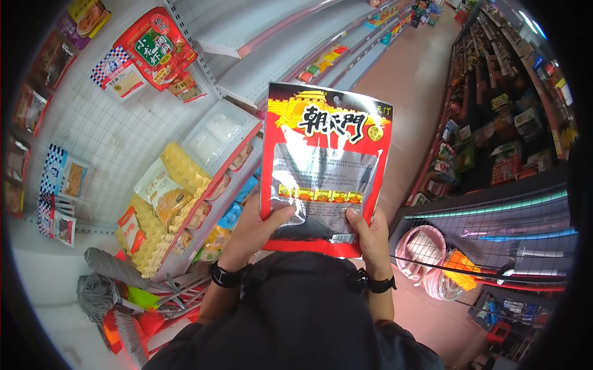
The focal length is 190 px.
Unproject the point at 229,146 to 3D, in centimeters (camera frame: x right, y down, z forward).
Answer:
(-27.8, -16.3, 77.1)

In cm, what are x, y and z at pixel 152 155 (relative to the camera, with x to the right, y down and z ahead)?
(-69.2, -14.0, 72.5)

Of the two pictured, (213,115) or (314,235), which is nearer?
(314,235)

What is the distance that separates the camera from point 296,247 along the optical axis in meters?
0.315

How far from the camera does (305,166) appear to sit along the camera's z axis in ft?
0.857

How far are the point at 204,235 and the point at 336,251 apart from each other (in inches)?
35.62

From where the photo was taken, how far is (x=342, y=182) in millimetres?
270

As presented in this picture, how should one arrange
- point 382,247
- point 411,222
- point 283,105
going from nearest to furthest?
point 283,105 → point 382,247 → point 411,222

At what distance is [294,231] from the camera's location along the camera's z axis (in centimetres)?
28.4

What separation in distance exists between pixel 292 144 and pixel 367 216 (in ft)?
0.553

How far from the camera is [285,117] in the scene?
0.248 metres

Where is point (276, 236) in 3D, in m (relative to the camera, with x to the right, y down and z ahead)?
(-0.028, 0.083, 0.294)

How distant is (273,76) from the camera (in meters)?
0.707

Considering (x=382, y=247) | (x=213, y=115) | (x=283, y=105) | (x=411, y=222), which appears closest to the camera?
(x=283, y=105)

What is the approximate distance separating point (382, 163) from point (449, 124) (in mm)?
1633

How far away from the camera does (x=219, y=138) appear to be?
761 mm

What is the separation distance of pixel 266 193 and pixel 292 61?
72.4 cm

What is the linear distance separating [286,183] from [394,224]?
1280 millimetres

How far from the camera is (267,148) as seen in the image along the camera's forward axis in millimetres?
259

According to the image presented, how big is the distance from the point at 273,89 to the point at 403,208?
1391mm

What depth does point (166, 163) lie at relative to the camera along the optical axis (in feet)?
2.276

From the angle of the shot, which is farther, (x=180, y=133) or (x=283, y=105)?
(x=180, y=133)

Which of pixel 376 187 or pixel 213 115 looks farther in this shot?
pixel 213 115
